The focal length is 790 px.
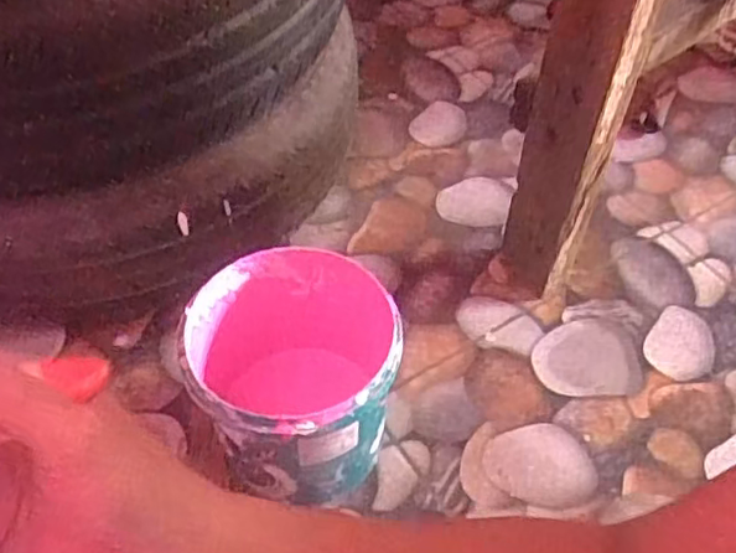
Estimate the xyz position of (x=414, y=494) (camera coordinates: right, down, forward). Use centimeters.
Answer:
(4.0, 18.7, 67.6)

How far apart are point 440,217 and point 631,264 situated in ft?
0.690

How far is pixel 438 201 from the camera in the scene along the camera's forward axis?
2.938 ft

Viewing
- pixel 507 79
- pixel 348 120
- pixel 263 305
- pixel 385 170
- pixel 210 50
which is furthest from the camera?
pixel 507 79

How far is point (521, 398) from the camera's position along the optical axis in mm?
739

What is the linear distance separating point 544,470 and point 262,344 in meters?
0.278

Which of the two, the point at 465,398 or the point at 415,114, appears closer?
the point at 465,398

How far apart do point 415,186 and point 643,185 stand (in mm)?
263

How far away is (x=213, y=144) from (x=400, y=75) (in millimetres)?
437

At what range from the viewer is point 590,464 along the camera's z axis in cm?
69.2

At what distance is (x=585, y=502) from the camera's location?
668mm

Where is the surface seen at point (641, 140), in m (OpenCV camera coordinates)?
(0.330, -0.164, 0.948)

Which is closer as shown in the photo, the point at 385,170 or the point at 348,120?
the point at 348,120

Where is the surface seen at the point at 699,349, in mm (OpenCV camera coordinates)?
(323, 71, 766)

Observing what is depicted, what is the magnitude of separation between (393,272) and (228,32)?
0.315 meters

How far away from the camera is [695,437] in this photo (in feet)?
2.310

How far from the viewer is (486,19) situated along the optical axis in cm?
113.0

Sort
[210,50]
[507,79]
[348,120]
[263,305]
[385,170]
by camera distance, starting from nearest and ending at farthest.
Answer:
1. [210,50]
2. [263,305]
3. [348,120]
4. [385,170]
5. [507,79]

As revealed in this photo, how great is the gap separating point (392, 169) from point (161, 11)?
1.360 feet

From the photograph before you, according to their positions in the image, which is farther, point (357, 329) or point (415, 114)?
point (415, 114)

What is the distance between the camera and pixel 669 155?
0.936m

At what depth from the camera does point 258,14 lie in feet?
2.055

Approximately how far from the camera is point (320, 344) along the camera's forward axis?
2.383 feet
